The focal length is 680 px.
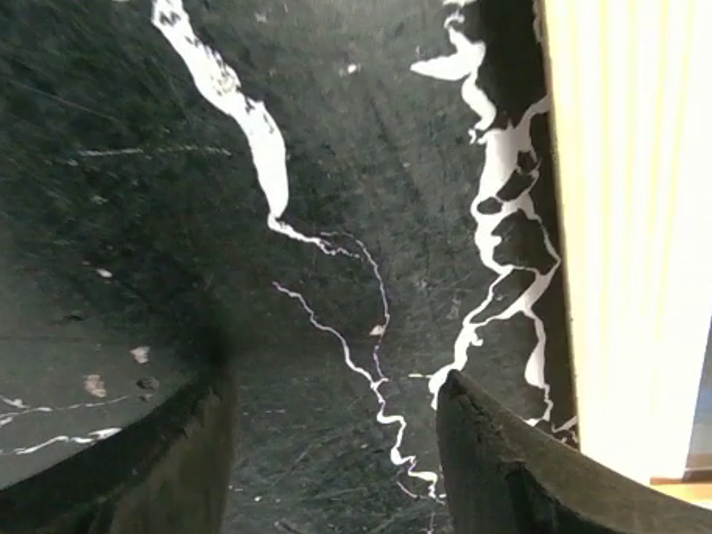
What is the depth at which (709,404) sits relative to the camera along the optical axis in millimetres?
211

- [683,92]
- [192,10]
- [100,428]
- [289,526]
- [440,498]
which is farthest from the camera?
[440,498]

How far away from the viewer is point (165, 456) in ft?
0.30

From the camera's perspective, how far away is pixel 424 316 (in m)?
0.16

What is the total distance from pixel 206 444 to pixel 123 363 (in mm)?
31

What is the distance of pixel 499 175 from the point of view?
0.14 meters

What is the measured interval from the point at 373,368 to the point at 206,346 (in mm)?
44

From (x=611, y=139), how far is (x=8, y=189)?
10.2 cm

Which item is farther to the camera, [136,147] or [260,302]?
[260,302]

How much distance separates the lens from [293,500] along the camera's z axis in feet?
0.63

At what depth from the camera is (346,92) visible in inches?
4.49

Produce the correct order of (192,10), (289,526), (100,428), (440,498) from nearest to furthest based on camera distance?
(192,10) → (100,428) → (289,526) → (440,498)

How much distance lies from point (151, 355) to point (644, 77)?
0.344 feet

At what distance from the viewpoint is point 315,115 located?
0.12 meters

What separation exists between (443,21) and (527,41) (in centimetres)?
1.8

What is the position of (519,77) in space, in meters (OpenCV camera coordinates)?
(0.030, -0.035, 0.125)

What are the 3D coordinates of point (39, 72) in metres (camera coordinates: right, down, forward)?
(-0.044, -0.027, 0.094)

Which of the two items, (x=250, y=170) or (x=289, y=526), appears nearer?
(x=250, y=170)

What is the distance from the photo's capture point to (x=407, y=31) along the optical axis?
11.1 centimetres

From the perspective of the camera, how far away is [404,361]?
6.61 inches

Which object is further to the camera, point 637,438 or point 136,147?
point 637,438

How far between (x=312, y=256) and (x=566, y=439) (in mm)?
141

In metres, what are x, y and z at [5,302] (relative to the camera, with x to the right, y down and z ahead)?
(-0.061, 0.006, 0.115)
